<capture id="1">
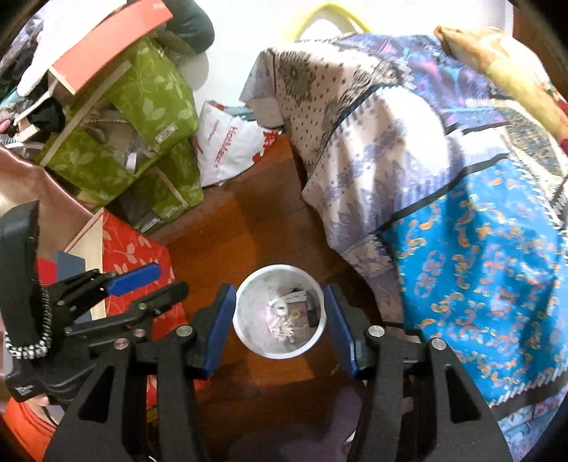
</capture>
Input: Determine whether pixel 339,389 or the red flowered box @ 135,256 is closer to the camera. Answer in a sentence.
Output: That would be pixel 339,389.
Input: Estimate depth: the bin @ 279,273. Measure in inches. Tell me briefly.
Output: About 18 in.
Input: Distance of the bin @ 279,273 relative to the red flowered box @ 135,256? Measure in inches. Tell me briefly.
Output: Around 16 in, point to point.
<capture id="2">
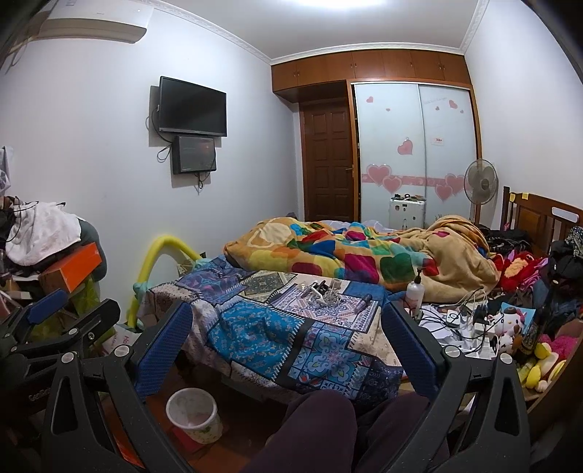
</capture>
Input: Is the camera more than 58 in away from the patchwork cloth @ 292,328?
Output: no
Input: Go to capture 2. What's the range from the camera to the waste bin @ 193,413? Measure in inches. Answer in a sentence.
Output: It's about 25 in away.
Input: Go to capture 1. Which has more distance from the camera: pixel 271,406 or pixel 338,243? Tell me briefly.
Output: Pixel 271,406, by depth.
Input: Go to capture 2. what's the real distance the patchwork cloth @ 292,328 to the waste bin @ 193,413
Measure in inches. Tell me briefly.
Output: approx 23 in
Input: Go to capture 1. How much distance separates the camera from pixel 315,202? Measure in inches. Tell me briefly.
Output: Estimated at 11 in.
